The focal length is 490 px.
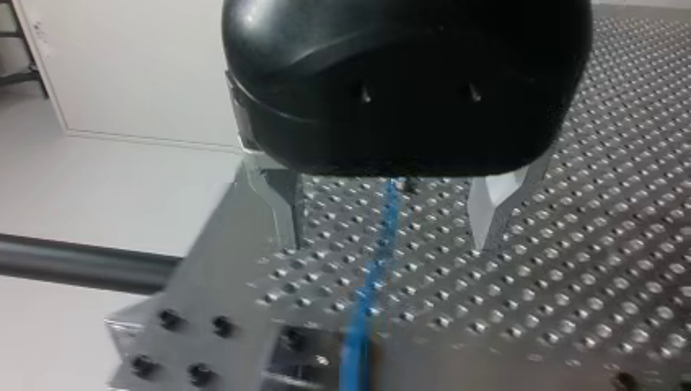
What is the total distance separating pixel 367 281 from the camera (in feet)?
0.997

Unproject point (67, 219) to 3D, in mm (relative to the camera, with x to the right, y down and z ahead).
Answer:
(-766, 22, 1344)

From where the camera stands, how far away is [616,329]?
0.282m

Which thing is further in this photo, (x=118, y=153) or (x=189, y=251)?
(x=118, y=153)

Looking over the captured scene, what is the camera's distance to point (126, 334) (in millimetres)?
289

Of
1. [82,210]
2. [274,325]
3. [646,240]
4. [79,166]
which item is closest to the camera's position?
[274,325]

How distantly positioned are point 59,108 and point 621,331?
175.8 cm

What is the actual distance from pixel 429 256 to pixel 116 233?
1.191 m

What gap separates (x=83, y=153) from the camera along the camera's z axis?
61.96 inches

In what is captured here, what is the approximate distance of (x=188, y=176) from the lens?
150.3cm

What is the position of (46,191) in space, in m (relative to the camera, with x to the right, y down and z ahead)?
(-0.875, -0.056, 1.428)

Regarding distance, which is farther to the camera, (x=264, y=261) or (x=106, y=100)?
(x=106, y=100)

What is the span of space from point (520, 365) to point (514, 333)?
22 millimetres

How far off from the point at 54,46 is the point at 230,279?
1493 mm

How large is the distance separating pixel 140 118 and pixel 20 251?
1329 millimetres

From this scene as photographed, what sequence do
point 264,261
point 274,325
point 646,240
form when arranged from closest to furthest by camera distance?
point 274,325, point 264,261, point 646,240

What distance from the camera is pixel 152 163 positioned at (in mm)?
1544

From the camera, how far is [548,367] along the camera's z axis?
0.856 feet

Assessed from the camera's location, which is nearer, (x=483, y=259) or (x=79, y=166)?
(x=483, y=259)

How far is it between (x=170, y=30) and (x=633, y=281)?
135.4 cm

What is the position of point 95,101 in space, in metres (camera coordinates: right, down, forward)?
(-0.801, -0.342, 1.559)

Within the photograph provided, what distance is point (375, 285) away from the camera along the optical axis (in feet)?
0.993

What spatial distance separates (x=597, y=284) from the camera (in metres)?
0.309
